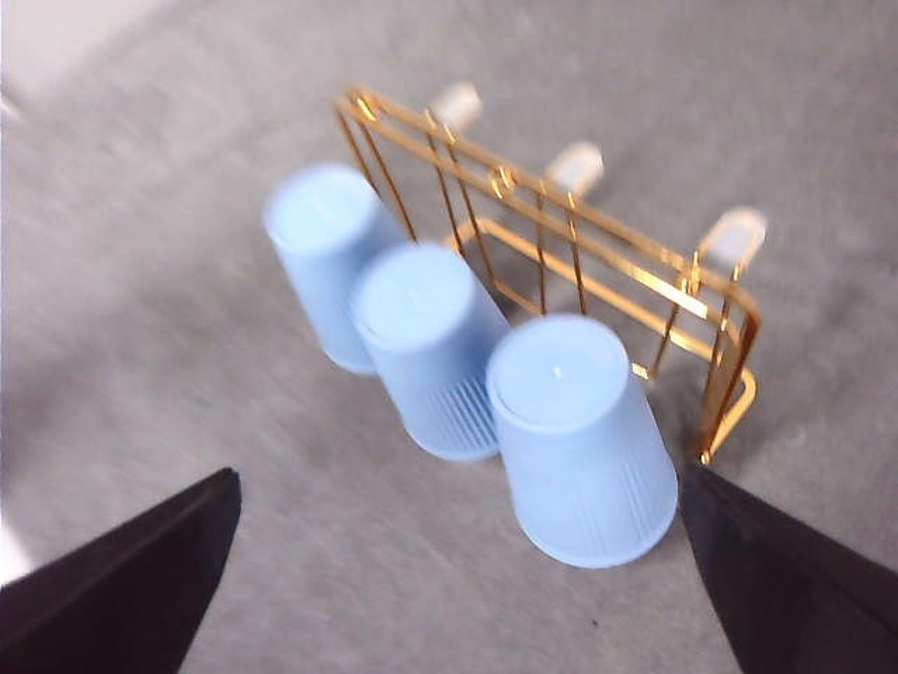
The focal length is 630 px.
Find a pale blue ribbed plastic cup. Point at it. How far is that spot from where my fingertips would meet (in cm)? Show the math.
Where the fingertips would meet: pixel (465, 487), depth ≈ 12.3 cm
Pale blue ribbed plastic cup: pixel (591, 473), depth ≈ 25.4 cm
Ahead = object depth - fingertip depth = 25.4 - 12.3 = 13.1 cm
Right of the fingertips ≈ 5.2 cm
Down from the fingertips ≈ 2.6 cm
Distance = sqrt(ahead^2 + right^2 + down^2) = sqrt(13.1^2 + 5.2^2 + 2.6^2) = 14.3 cm
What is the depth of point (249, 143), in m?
0.580
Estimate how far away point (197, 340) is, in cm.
48.8
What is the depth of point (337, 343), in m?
0.371
